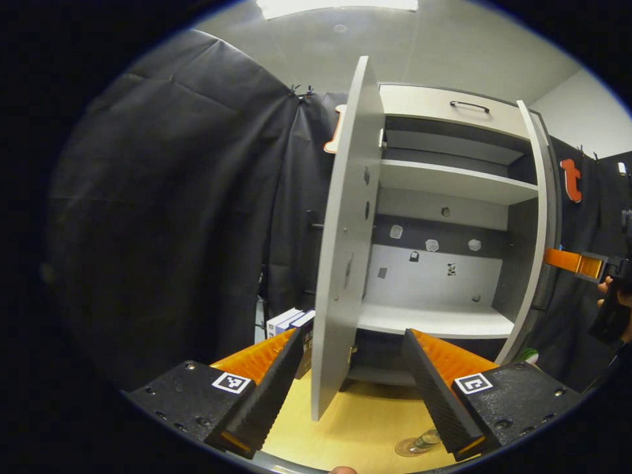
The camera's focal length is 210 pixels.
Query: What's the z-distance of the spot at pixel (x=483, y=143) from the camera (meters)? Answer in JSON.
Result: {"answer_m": 0.421}
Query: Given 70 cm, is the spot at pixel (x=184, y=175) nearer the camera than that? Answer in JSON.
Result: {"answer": true}
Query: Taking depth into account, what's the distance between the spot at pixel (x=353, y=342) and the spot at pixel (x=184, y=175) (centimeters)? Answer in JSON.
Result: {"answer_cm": 64.0}
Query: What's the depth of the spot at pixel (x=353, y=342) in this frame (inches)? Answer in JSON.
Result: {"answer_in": 16.6}
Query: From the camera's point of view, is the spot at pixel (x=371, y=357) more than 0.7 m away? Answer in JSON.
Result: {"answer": false}
